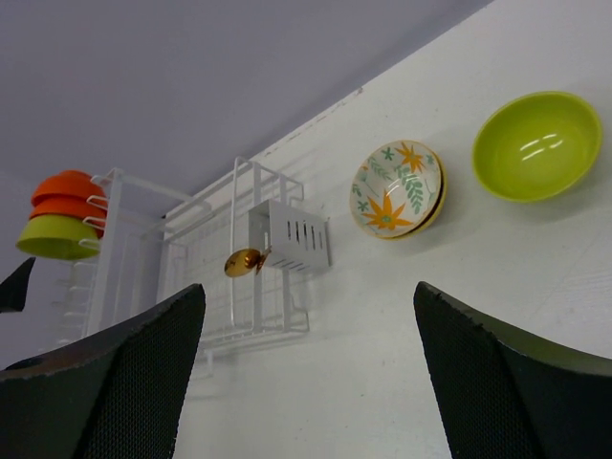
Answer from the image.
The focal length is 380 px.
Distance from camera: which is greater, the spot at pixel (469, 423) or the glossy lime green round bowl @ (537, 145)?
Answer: glossy lime green round bowl @ (537, 145)
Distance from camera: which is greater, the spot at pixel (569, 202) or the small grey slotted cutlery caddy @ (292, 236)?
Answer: small grey slotted cutlery caddy @ (292, 236)
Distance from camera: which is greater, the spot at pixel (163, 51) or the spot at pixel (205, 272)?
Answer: spot at pixel (205, 272)
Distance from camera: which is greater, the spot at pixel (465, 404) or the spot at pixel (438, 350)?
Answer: spot at pixel (438, 350)
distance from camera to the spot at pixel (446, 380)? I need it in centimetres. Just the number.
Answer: 11.4
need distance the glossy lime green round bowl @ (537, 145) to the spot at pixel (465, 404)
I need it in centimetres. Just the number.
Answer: 37.1
